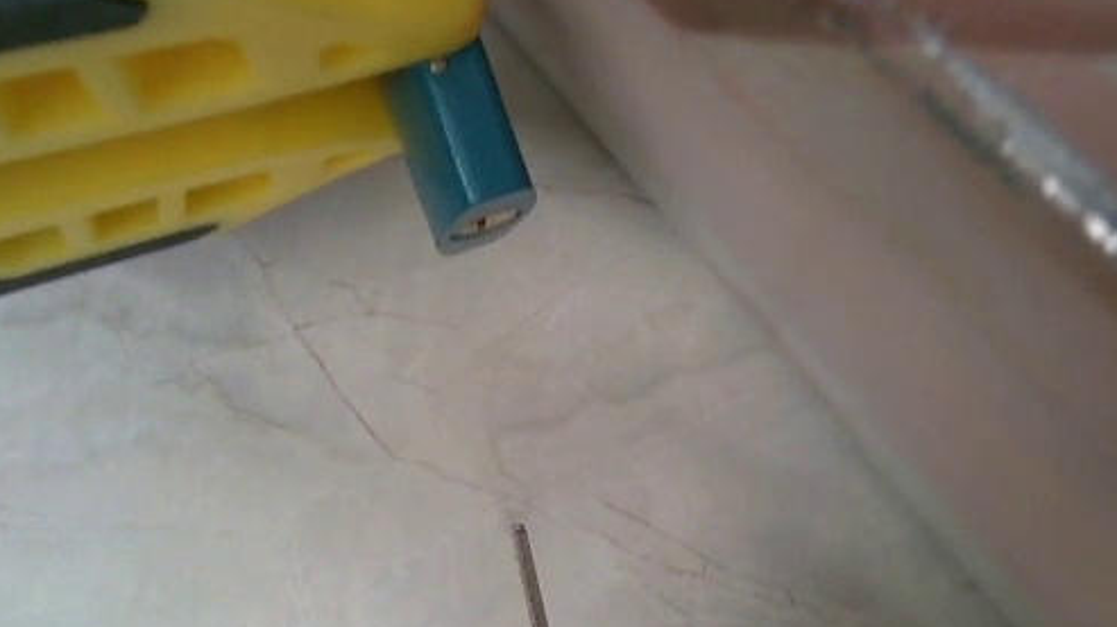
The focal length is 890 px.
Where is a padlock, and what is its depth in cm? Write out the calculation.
Pixel: (458, 157)
Endpoints: (430, 64), (493, 238)
Span in pixels = sqrt((493 - 430)^2 + (238 - 64)^2) = 185 px
Real span: about 1.9 cm
Depth = focal length * real span / span in pixels = 890 * 1.9 / 185 = 9.1 cm
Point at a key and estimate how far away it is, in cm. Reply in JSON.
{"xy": [538, 616], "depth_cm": 13.4}
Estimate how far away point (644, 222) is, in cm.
14.2
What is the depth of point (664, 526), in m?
0.13
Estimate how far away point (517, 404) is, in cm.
14.2
